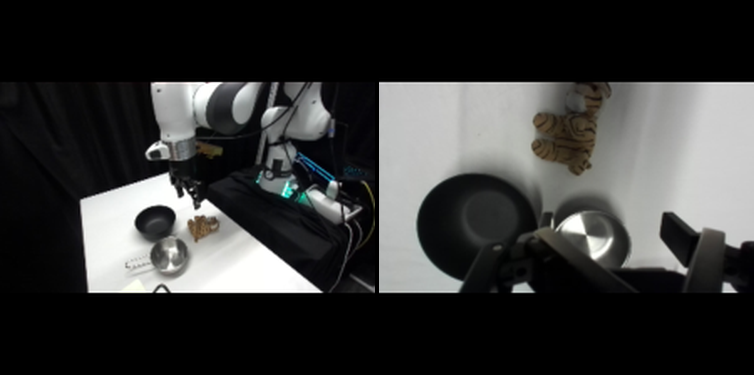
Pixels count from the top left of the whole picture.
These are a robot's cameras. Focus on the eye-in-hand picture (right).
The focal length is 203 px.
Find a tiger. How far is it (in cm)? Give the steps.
Pixel: (567, 134)
Endpoints: (536, 114), (596, 130)
Apparent size = √((596 − 536)² + (130 − 114)²) = 62 px
Actual size ≈ 9.2 cm
Distance from the camera = focal length × actual size / apparent size = 203 × 9.2 / 62 = 30.1 cm
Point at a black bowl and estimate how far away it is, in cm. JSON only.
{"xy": [471, 220], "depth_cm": 35.5}
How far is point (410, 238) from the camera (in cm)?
36.2
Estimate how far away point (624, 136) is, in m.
0.34
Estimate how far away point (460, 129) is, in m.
0.33
